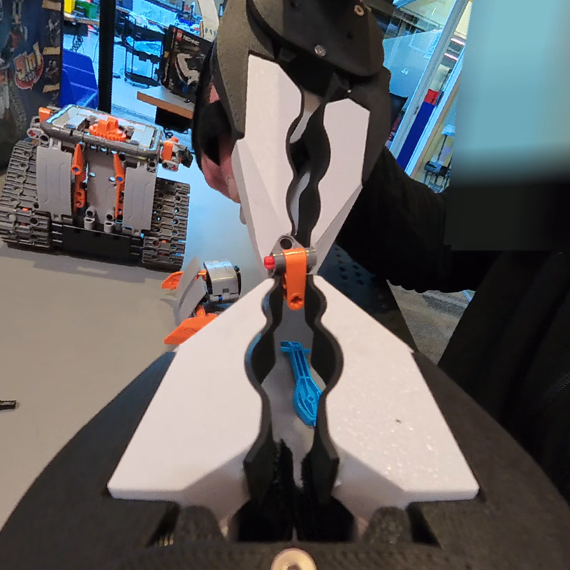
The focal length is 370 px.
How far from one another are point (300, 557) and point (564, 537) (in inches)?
1.61

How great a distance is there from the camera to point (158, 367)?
8.9 cm

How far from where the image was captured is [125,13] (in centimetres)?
484.4

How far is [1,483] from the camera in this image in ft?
0.604

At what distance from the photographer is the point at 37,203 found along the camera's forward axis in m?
0.340

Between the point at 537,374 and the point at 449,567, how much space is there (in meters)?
0.281

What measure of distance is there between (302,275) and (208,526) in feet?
0.313

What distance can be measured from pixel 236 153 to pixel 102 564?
0.146 meters

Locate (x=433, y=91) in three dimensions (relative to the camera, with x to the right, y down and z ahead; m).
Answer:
(1.922, -2.409, 4.890)

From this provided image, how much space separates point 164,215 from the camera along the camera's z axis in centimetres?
37.6

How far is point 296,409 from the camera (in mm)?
280

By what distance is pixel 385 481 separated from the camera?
0.200 feet

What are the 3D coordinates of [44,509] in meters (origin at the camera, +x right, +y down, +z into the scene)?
(-0.039, 0.037, 0.059)

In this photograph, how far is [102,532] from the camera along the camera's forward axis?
0.055 metres

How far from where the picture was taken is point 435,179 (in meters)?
4.396

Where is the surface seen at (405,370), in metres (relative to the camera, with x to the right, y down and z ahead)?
(0.029, 0.021, 0.086)
